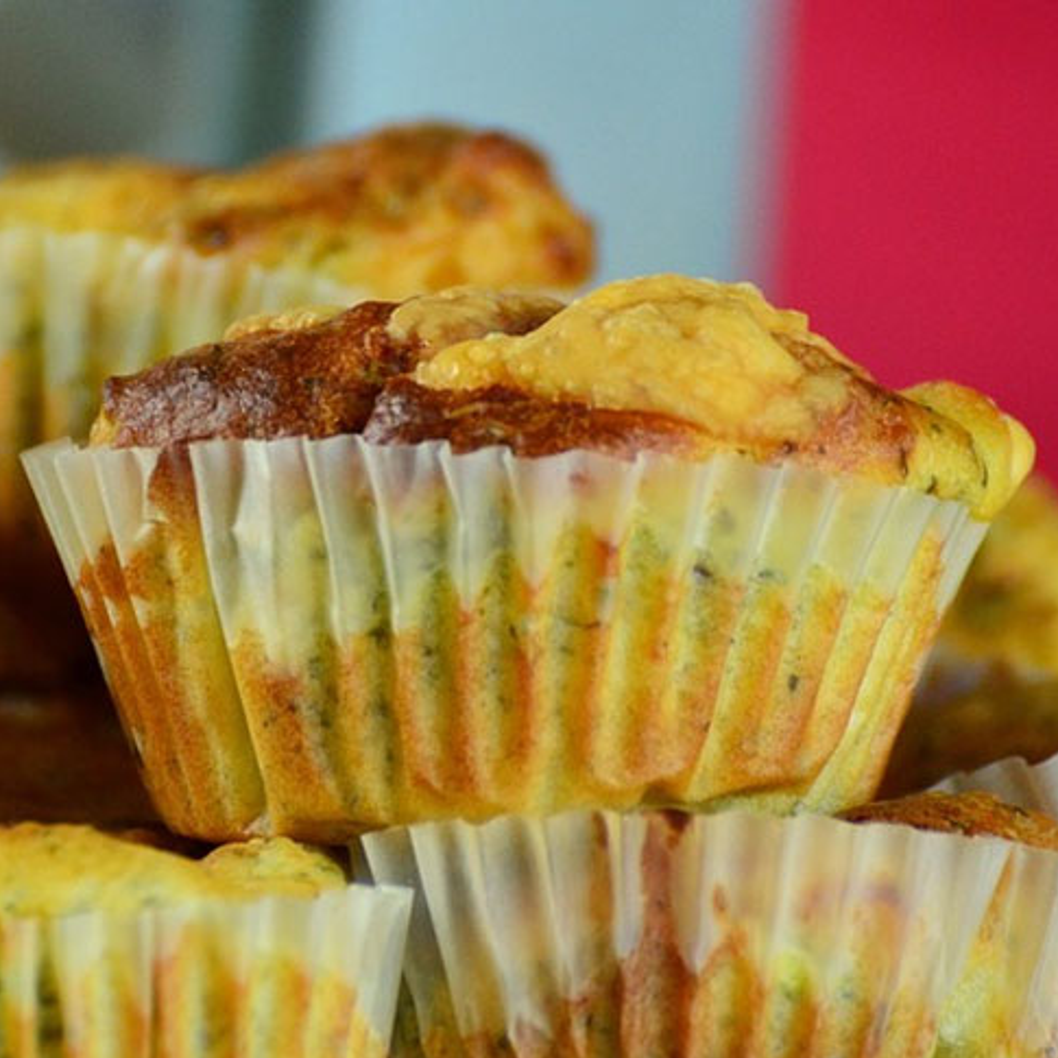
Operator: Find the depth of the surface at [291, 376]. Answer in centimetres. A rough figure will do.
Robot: 24 centimetres.
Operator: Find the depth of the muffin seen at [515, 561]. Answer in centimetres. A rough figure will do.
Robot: 24 centimetres.
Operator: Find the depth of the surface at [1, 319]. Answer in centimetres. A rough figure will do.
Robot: 31 centimetres.
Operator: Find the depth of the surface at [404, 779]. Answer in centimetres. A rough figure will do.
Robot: 24 centimetres.
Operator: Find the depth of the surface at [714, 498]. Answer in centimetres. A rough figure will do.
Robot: 23 centimetres.
